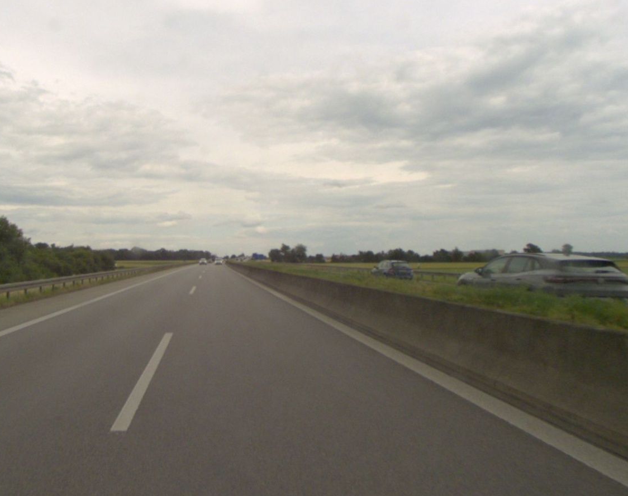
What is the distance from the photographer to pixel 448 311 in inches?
304

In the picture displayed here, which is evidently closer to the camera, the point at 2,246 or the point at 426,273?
the point at 426,273

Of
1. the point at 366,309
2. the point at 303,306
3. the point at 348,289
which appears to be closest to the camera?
the point at 366,309

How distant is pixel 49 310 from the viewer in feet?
51.1

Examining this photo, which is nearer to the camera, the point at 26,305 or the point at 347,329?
the point at 347,329

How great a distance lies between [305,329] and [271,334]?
3.42 feet

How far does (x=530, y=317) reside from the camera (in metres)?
7.24

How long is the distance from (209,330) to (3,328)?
530 cm

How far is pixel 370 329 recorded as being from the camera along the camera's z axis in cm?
1044

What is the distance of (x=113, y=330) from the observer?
440 inches

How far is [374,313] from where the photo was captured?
10673 mm

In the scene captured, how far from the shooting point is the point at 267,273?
30.4 meters

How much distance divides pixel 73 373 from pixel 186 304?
421 inches

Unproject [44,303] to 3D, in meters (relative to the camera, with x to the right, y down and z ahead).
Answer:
(-10.57, 2.18, 18.08)

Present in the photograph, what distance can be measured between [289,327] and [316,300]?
414 centimetres

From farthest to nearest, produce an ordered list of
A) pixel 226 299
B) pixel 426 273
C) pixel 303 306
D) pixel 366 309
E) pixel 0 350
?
1. pixel 426 273
2. pixel 226 299
3. pixel 303 306
4. pixel 366 309
5. pixel 0 350

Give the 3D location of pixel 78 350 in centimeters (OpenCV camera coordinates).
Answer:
(-439, 190, 866)

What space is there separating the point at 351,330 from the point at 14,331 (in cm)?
781

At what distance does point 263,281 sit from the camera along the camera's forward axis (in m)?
30.7

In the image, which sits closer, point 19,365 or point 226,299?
point 19,365

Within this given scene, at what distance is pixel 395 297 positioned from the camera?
34.0 ft

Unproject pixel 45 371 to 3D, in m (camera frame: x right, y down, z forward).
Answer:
(-4.07, 1.87, 6.95)

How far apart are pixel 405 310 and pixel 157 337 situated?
491cm
